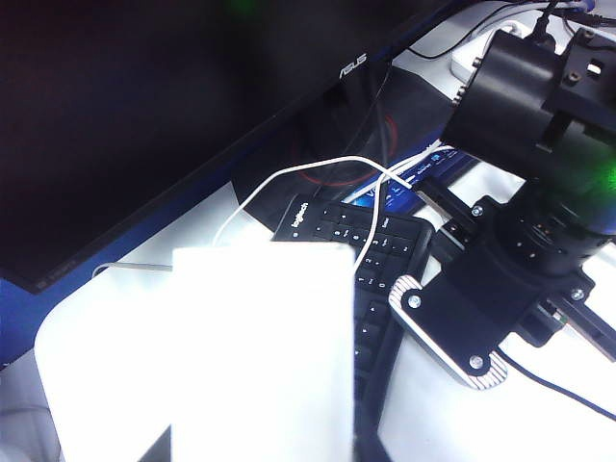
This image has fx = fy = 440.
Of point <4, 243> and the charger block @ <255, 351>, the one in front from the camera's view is the charger block @ <255, 351>.
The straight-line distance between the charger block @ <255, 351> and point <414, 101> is 18.1 in.
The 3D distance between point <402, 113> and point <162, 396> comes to 15.1 in.
